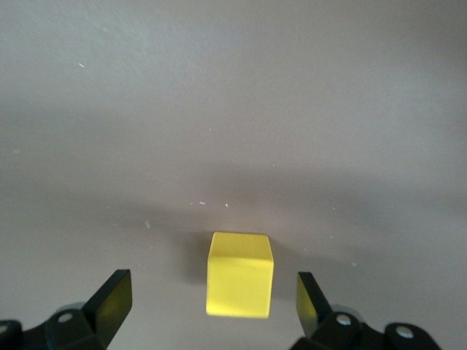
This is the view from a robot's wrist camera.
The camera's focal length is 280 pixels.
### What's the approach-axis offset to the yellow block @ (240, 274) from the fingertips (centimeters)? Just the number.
4.2

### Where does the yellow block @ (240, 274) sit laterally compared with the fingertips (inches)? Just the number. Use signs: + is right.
0.6

